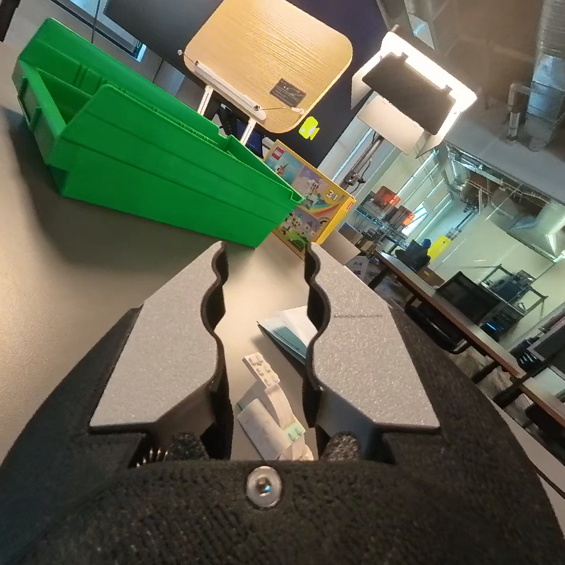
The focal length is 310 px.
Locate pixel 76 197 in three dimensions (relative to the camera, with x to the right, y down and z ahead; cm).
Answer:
(-18.0, -7.4, 25.6)

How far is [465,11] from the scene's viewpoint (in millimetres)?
3251

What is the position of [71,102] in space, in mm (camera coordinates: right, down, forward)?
(-257, -218, 354)

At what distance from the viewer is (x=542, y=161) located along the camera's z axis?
166.94 inches

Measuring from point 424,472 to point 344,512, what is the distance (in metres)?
0.02

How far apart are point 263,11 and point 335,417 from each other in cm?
84.7

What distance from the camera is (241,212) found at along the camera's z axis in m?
0.39

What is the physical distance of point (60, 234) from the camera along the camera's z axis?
0.710 ft

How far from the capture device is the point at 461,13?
129.92 inches

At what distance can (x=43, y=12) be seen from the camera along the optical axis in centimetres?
192.5

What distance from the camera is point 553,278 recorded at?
5174mm

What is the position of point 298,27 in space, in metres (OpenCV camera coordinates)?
(0.031, -0.534, 0.629)

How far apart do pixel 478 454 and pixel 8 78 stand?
589 mm

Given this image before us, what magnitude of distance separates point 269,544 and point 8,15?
1.08 meters

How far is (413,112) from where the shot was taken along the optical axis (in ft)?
1.91

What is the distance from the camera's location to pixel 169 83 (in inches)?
98.47

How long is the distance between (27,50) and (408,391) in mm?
466

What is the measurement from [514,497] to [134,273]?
9.52 inches
